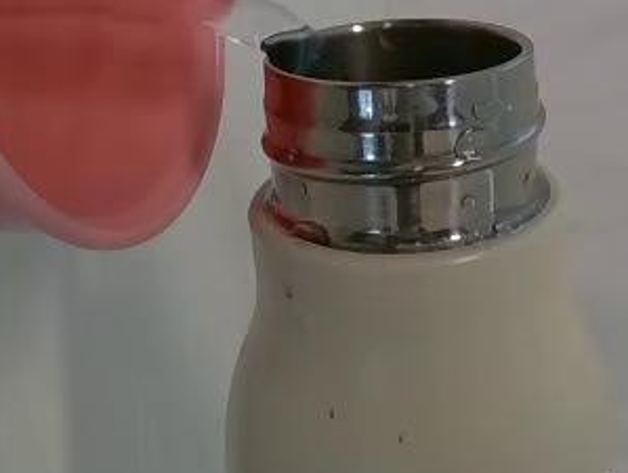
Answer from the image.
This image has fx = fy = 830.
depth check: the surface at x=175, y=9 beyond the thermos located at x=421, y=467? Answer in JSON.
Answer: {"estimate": true}
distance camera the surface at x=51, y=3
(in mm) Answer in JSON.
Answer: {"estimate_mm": 144}
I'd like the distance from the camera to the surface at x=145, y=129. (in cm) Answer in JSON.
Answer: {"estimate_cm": 13.8}
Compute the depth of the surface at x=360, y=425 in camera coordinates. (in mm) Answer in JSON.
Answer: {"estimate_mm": 121}
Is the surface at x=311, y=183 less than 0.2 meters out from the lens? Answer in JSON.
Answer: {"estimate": true}
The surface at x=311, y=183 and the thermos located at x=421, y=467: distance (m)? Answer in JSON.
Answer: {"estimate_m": 0.044}
